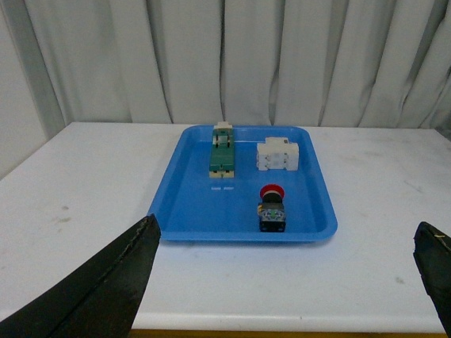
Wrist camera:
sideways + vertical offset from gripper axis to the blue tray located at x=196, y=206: Left: 9.9 cm; down: 25.7 cm.
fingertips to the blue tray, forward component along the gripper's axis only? About 31.5 cm.
